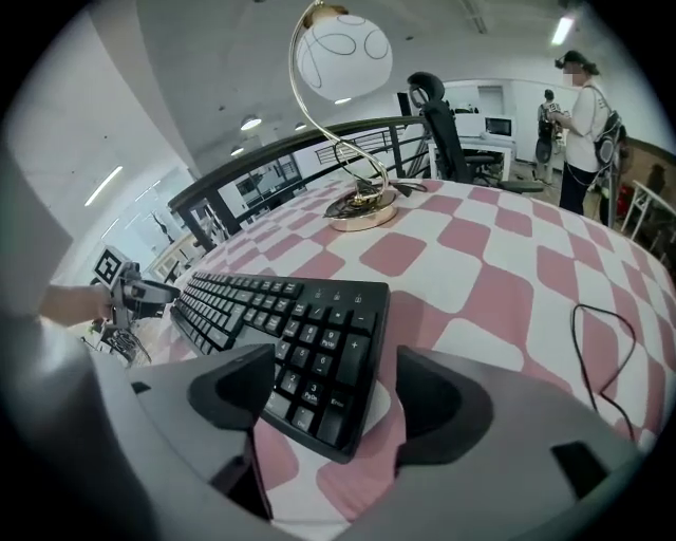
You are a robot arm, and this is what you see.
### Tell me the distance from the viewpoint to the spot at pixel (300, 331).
Looks like 127 millimeters.

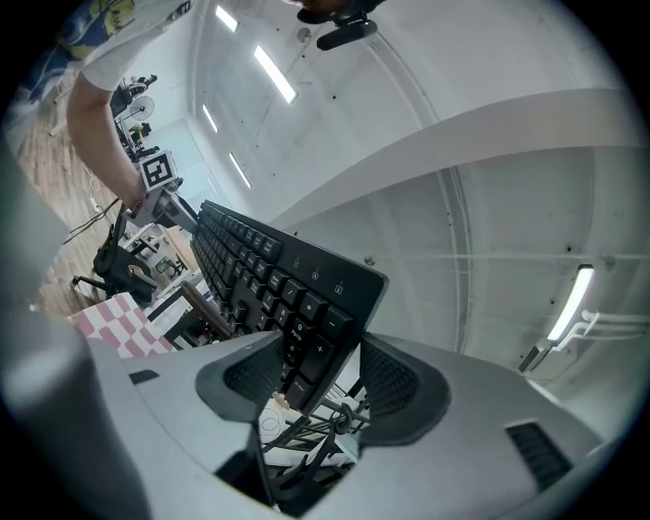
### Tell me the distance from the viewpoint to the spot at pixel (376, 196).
Looks like 2434 millimeters.

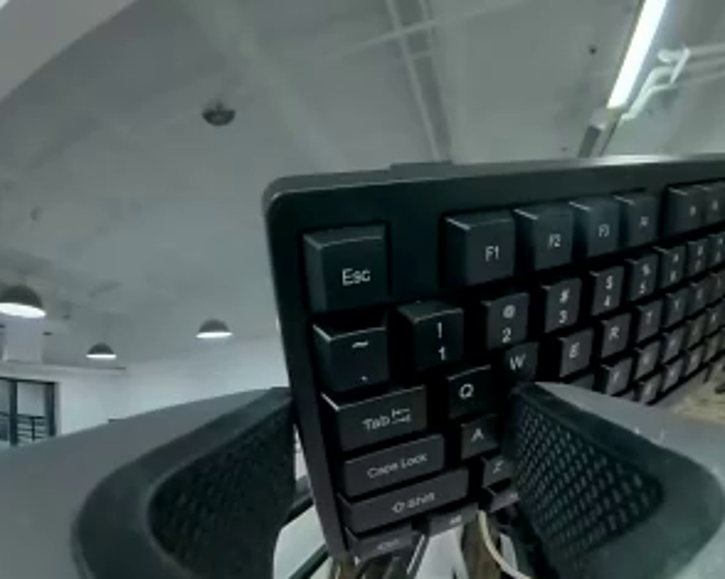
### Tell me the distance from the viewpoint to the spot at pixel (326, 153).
Looks like 3854 millimeters.

